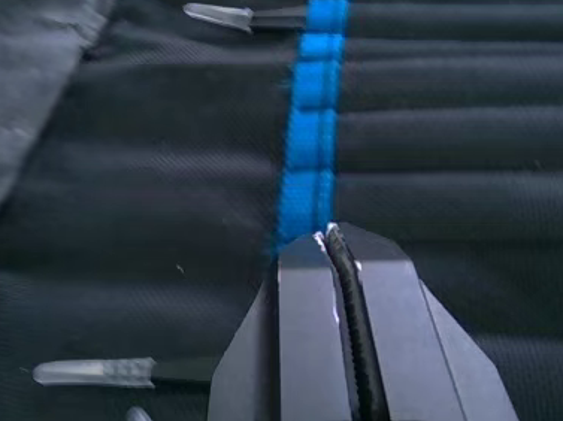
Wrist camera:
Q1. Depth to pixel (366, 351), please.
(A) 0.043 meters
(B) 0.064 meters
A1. (B)

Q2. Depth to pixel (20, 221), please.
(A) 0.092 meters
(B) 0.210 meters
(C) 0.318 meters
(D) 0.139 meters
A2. (D)

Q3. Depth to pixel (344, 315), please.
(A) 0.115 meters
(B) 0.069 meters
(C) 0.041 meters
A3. (B)

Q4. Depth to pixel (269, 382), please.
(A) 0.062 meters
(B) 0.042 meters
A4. (A)

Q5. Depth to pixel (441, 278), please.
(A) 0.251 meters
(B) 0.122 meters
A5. (B)

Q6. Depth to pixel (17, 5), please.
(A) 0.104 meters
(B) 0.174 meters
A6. (B)

